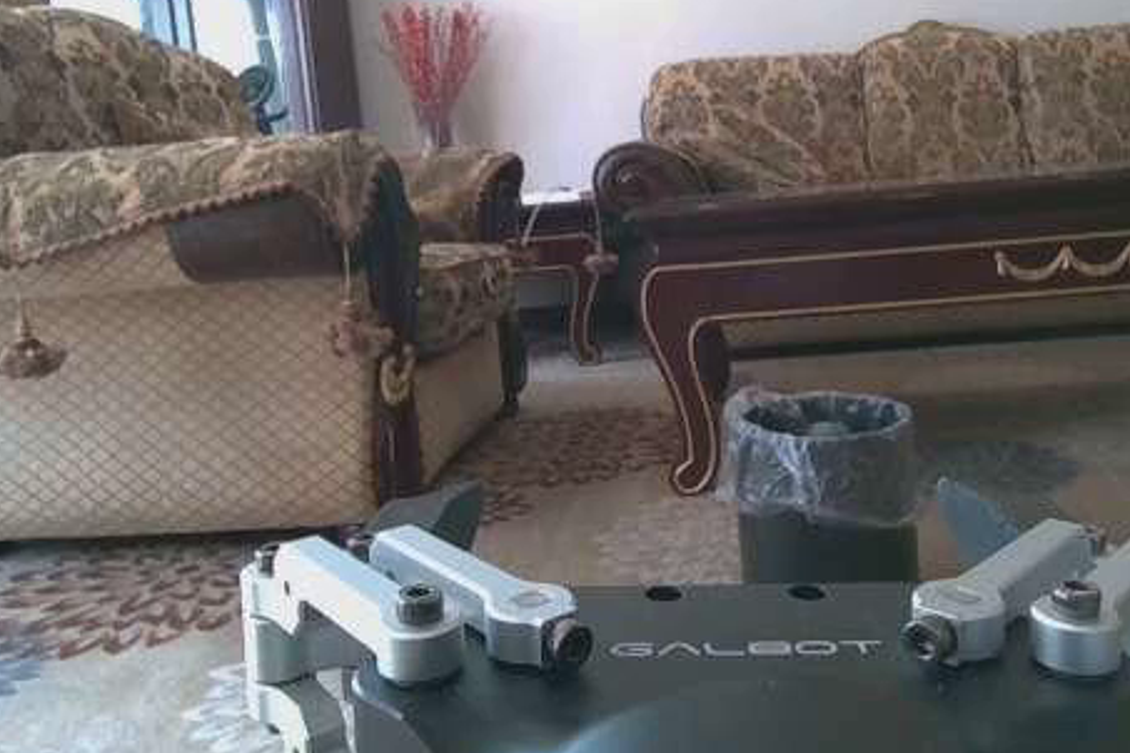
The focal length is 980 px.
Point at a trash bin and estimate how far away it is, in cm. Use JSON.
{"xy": [821, 479], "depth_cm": 105.4}
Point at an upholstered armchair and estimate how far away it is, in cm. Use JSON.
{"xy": [168, 317], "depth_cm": 150.8}
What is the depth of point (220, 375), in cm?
151.7
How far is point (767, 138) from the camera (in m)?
2.891
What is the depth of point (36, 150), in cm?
157.8
